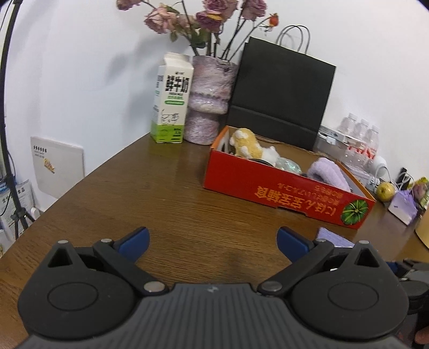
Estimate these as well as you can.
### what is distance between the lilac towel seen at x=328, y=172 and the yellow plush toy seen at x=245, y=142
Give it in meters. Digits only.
0.192

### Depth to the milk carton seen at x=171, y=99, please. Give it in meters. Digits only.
0.445

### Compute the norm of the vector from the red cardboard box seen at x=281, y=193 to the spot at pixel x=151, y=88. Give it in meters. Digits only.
0.527

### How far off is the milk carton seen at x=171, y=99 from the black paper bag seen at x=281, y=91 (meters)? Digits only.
0.278

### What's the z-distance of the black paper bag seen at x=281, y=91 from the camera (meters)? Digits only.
0.458

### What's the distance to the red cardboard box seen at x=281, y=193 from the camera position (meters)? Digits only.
0.309

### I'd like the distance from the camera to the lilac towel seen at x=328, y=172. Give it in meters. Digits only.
0.317

